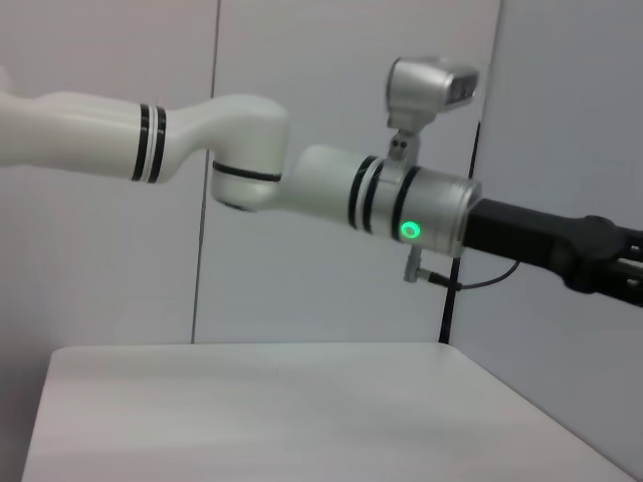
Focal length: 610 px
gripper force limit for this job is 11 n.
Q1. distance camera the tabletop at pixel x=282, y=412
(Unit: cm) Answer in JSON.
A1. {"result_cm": 69.5}

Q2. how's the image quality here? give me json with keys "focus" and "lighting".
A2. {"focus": "a bit soft", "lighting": "even and fairly dim"}

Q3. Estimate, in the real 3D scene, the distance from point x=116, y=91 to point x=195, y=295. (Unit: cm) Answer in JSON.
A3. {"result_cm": 28.4}

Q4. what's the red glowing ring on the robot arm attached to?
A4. the glowing ring is actually green, and it's on the white and silver section of the arm near the black attachment.

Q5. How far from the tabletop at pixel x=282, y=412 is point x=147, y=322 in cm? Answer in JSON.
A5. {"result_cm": 25.1}

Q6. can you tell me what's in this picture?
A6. a white robot arm with black bands and a black attachment on its end reaches over an empty white table, with pale panels behind it.

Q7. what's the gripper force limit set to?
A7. 11 n

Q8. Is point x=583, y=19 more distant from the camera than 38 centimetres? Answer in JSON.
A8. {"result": true}

